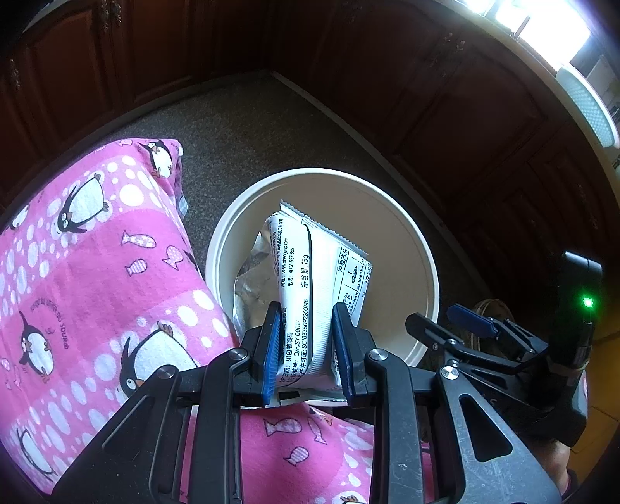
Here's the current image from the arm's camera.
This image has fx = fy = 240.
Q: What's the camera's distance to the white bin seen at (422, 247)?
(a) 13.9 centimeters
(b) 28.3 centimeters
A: (b) 28.3 centimeters
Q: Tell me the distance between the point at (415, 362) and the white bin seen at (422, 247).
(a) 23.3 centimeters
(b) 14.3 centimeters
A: (b) 14.3 centimeters
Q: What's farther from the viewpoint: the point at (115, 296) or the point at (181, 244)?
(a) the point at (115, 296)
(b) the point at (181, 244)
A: (b) the point at (181, 244)
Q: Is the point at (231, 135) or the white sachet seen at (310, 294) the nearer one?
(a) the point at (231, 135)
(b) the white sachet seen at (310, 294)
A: (b) the white sachet seen at (310, 294)
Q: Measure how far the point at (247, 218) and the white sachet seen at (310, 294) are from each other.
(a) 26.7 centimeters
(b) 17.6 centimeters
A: (b) 17.6 centimeters
